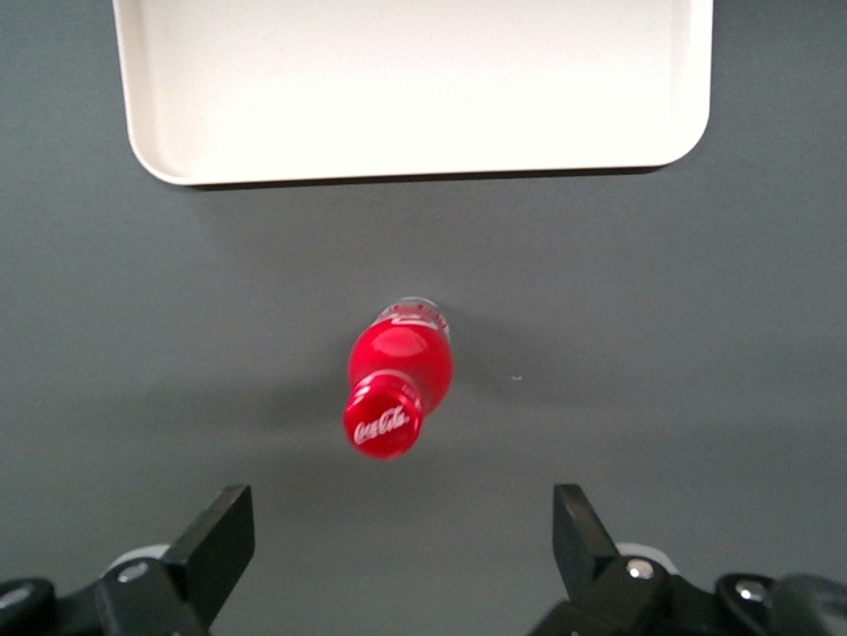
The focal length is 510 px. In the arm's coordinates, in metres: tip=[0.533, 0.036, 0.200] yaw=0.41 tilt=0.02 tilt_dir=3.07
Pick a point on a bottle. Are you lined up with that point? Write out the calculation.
Bottle: pixel (401, 361)
Spot straight below the gripper: (404, 456)
Error right in the image ≈ -0.003 m
Error up in the image ≈ 0.029 m
Image right, in the arm's axes = (cos(yaw), sin(yaw)) = (cos(0.41), sin(0.41)) = (0.917, 0.399)
Image up, in the arm's axes = (-sin(yaw), cos(yaw)) = (-0.399, 0.917)
Move = error right × image right + error up × image up = -0.003 × (0.917, 0.399) + 0.029 × (-0.399, 0.917) = (-0.014, 0.025) m
Goal = tip + move = (0.533, 0.036) + (-0.014, 0.025) = (0.519, 0.061) m
Distance to move = √((-0.014)² + 0.025²) = 0.029 m
Lined up (within 0.02 m)? 0.029 ≥ 0.02, so no
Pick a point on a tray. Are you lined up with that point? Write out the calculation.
Tray: pixel (252, 89)
Spot straight below the gripper: (404, 456)
Error right in the image ≈ -0.109 m
Error up in the image ≈ 0.185 m
Image right, in the arm's axes = (cos(yaw), sin(yaw)) = (cos(0.41), sin(0.41)) = (0.917, 0.399)
Image up, in the arm's axes = (-sin(yaw), cos(yaw)) = (-0.399, 0.917)
Move = error right × image right + error up × image up = -0.109 × (0.917, 0.399) + 0.185 × (-0.399, 0.917) = (-0.174, 0.126) m
Goal = tip + move = (0.533, 0.036) + (-0.174, 0.126) = (0.359, 0.162) m
Distance to move = √((-0.174)² + 0.126²) = 0.215 m
Lined up (within 0.02 m)? 0.215 ≥ 0.02, so no
